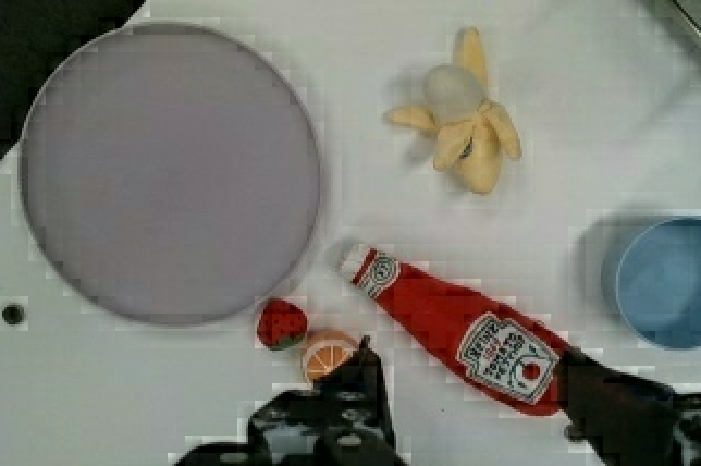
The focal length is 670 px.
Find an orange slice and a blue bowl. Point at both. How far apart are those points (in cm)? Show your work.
Orange slice: at (327, 353), depth ≈ 53.7 cm
Blue bowl: at (682, 281), depth ≈ 56.3 cm
Gap across the image ≈ 30.1 cm
Depth gap = 56.3 − 53.7 = 2.6 cm
Straight-line distance = √(gap across the image² + depth gap²) = √(30.1² + 2.6²) = 30.2 cm
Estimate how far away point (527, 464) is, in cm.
56.7
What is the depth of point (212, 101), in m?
0.56
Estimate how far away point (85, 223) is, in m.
0.56
